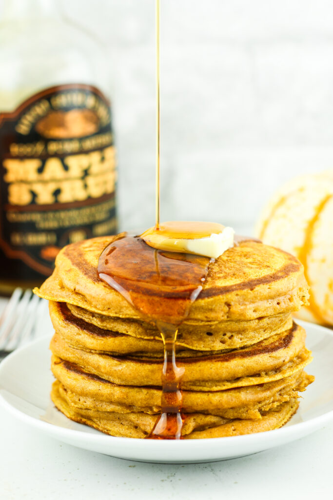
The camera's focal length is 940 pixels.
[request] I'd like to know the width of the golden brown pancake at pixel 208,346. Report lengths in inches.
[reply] 4.1 in.
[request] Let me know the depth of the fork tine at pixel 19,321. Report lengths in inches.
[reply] 20.7 in.
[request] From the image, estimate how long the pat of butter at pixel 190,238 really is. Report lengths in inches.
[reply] 1.6 in.
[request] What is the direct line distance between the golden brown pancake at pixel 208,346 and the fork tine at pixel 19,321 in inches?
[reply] 6.9 in.
